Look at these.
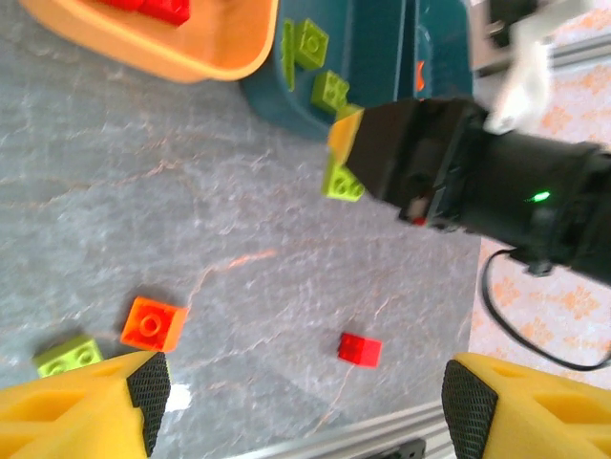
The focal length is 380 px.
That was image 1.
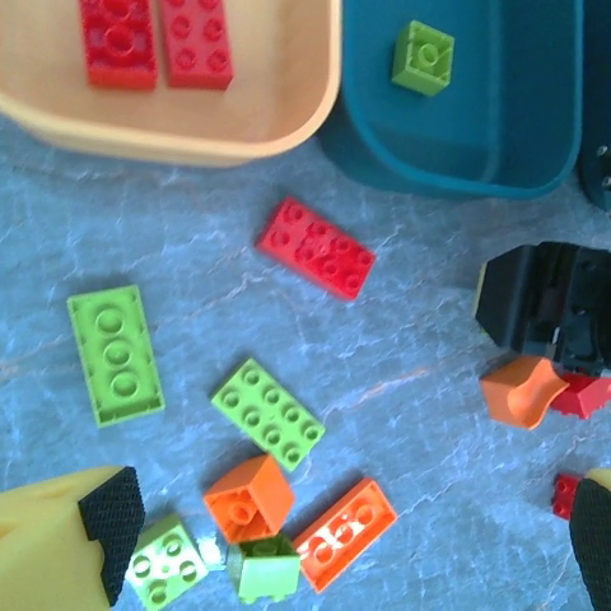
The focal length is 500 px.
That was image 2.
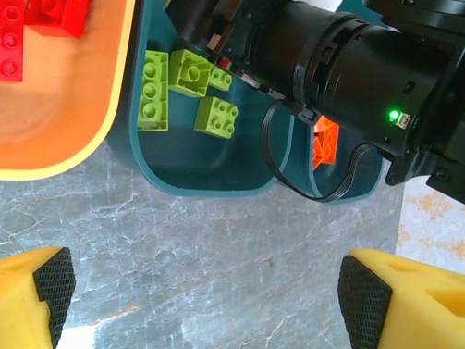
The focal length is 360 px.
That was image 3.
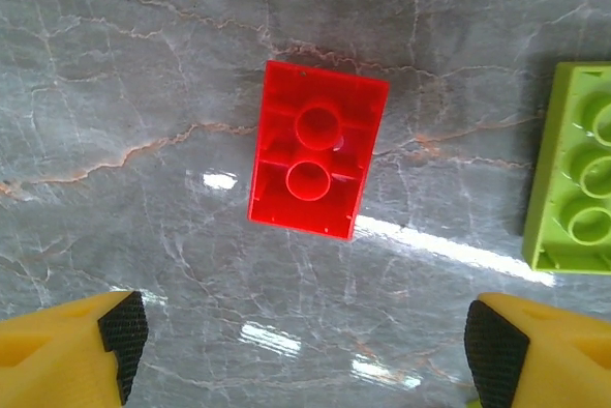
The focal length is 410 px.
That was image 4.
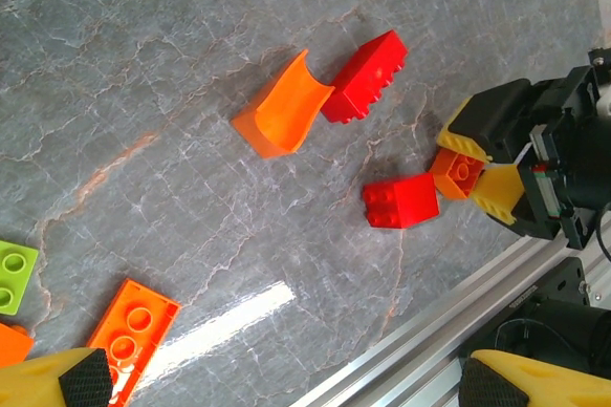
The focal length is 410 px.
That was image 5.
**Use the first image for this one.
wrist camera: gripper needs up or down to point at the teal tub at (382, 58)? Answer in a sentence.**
Head up to aim at the teal tub at (382, 58).

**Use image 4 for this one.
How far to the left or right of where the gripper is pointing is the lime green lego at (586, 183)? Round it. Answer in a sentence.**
My estimate is 8cm to the right.

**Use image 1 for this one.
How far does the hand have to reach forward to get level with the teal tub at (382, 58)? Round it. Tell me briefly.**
Approx. 37cm.

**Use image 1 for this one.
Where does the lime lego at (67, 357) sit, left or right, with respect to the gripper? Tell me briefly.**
left

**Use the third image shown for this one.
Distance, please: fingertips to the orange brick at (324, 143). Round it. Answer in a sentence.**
The gap is 39cm.

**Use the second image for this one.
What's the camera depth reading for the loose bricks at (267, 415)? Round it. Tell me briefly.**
28cm from the camera.

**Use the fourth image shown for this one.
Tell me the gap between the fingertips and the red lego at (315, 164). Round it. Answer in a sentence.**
It measures 4cm.

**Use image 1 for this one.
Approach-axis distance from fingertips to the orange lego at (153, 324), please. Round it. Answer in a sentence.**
I'd say 14cm.

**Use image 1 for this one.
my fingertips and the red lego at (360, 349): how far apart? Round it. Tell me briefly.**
35cm.

